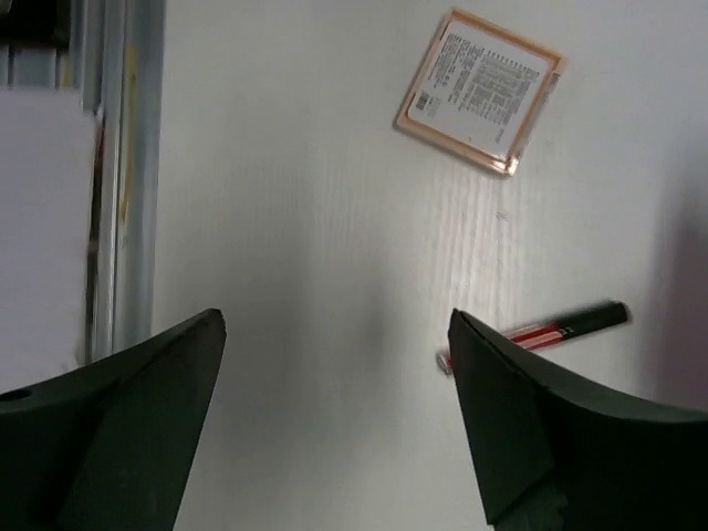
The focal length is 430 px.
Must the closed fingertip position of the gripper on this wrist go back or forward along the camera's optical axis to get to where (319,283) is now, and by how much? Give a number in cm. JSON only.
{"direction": "forward", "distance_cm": 10.2}

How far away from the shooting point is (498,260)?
244 millimetres

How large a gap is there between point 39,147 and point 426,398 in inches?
10.49

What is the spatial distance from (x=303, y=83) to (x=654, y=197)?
206 millimetres

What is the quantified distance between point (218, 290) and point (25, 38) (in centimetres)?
18.6

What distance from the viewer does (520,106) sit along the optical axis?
0.757ft

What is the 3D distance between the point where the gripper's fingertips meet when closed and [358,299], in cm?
10.1

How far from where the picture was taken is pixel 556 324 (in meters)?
0.24

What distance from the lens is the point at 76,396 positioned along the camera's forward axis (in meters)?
0.07

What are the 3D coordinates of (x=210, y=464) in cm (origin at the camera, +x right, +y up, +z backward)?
(-8.7, -11.6, -26.0)

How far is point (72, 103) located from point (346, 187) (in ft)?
0.55

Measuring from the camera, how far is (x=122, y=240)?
25.6 cm

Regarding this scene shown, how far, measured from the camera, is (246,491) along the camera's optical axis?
0.26 metres

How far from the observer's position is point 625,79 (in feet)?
0.77

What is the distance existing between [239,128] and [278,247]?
0.238ft

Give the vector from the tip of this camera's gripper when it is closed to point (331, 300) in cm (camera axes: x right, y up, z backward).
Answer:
(-0.7, 0.0, -10.2)

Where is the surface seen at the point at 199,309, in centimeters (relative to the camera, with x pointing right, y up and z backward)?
(-9.2, -2.2, -25.7)

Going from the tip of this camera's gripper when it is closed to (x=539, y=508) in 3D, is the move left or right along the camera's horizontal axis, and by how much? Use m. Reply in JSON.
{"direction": "right", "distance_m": 0.041}

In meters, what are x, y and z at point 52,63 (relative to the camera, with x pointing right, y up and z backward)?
(-0.179, 0.123, -0.254)

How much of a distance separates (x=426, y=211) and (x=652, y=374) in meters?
0.16

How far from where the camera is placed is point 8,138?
24.9cm

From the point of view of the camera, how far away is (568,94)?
237 millimetres
